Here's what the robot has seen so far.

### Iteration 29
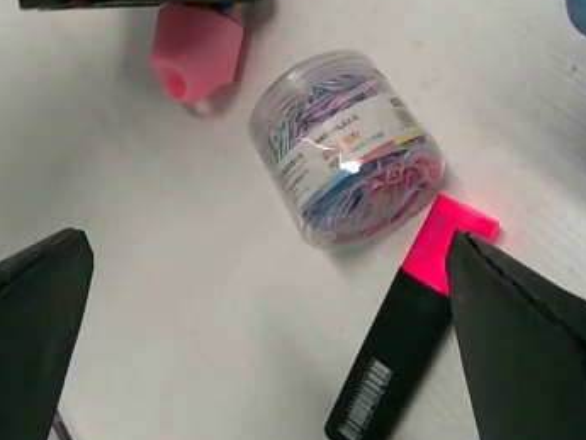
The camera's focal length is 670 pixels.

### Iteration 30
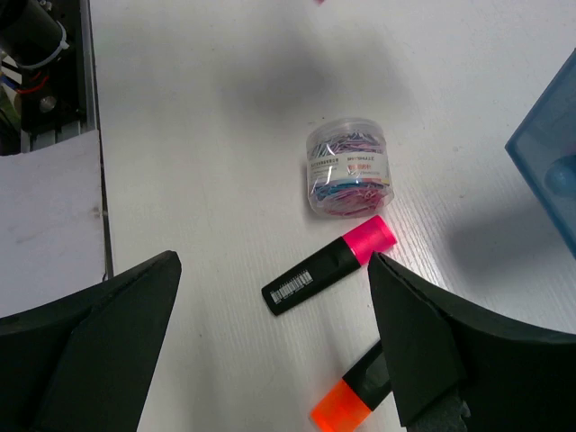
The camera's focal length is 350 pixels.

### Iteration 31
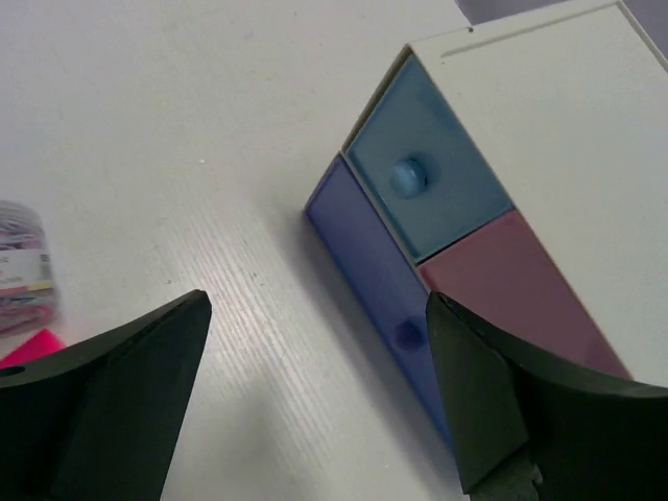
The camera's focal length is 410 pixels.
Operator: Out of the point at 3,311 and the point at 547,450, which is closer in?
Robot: the point at 547,450
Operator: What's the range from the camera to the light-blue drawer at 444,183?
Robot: about 17.6 centimetres
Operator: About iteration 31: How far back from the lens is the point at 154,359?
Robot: about 10.6 centimetres
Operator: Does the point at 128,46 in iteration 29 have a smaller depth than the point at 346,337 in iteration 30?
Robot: no
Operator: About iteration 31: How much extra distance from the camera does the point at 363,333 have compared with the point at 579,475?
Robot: about 22.6 centimetres
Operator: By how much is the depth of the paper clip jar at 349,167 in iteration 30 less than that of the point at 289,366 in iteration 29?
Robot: 5.6 centimetres
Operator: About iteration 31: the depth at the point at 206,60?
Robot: about 31.7 centimetres
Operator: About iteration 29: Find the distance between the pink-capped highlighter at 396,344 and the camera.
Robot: about 25.1 centimetres
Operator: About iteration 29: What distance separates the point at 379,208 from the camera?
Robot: about 25.3 centimetres
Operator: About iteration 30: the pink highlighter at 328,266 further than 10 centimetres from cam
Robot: yes
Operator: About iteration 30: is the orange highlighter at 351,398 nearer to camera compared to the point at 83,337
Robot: no
